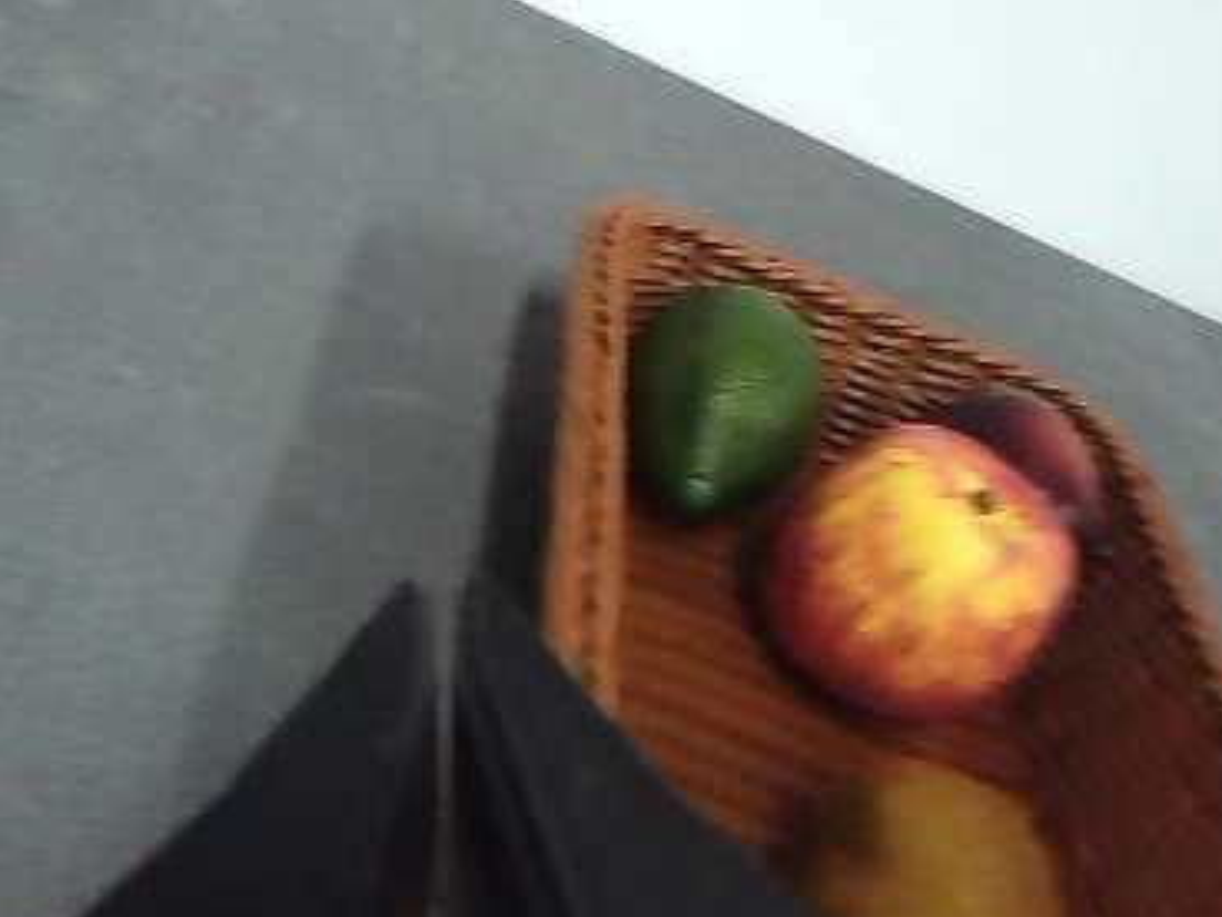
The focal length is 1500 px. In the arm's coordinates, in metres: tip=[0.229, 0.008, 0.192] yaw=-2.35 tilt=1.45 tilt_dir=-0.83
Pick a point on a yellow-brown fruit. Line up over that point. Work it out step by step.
Yellow-brown fruit: pixel (938, 885)
Where the gripper would land: below the picture
Gap right in the picture ≈ 0.153 m
Gap up in the picture ≈ 0.111 m
Picture right, in the arm's axes = (cos(yaw), sin(yaw)) = (cos(-2.35), sin(-2.35)) = (-0.703, -0.711)
Picture up, in the arm's axes = (-sin(yaw), cos(yaw)) = (0.711, -0.703)
Move = gap right × picture right + gap up × picture up = 0.153 × (-0.703, -0.711) + 0.111 × (0.711, -0.703) = (-0.029, -0.187) m
New position = tip + move = (0.229, 0.008) + (-0.029, -0.187) = (0.200, -0.179) m
Distance to move = √((-0.029)² + (-0.187)²) = 0.189 m
Lined up before the move (within 0.02 m)? 0.189 ≥ 0.02, so no
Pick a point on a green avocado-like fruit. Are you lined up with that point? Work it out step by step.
Green avocado-like fruit: pixel (725, 397)
Where the gripper would land: below the picture
Gap right in the picture ≈ 0.125 m
Gap up in the picture ≈ 0.252 m
Picture right, in the arm's axes = (cos(yaw), sin(yaw)) = (cos(-2.35), sin(-2.35)) = (-0.703, -0.711)
Picture up, in the arm's axes = (-sin(yaw), cos(yaw)) = (0.711, -0.703)
Move = gap right × picture right + gap up × picture up = 0.125 × (-0.703, -0.711) + 0.252 × (0.711, -0.703) = (0.091, -0.266) m
New position = tip + move = (0.229, 0.008) + (0.091, -0.266) = (0.320, -0.258) m
Distance to move = √(0.091² + (-0.266)²) = 0.281 m
Lined up (within 0.02 m)? 0.281 ≥ 0.02, so no
